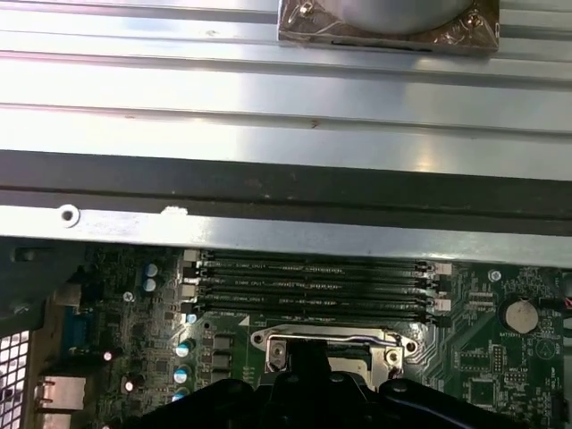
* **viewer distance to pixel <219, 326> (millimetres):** 218
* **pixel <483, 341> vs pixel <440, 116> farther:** pixel <440, 116>
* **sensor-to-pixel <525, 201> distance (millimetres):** 75
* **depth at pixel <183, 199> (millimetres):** 75
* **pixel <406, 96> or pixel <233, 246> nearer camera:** pixel <233, 246>
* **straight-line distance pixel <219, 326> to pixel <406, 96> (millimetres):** 204
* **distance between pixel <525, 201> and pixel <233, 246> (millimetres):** 63
